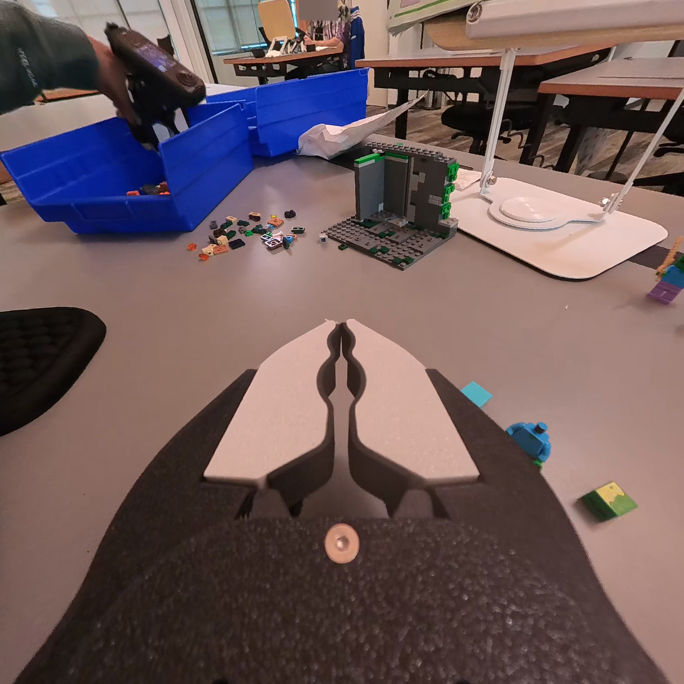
Who is nearer to the camera, the point at (42,367) or the point at (335,326)? Answer: point at (335,326)
Between the point at (468,202) and the point at (43,629), which is at greater depth? Answer: point at (468,202)
Find the distance between the point at (219,220) and the point at (209,175). In mm, please. Number only. Answer: 69
The point at (42,367) to the point at (335,326), how far? In mm, please. Number only. Answer: 239
Guess how far the point at (82,119) is from the lens. In mm, please. Number only. Answer: 2126
how far away is the point at (209,175) from the camera in this shot
In mm, please. Number only. Answer: 414
Find the distance between the point at (219,220) and the camera. In mm, please. Number only. Answer: 411
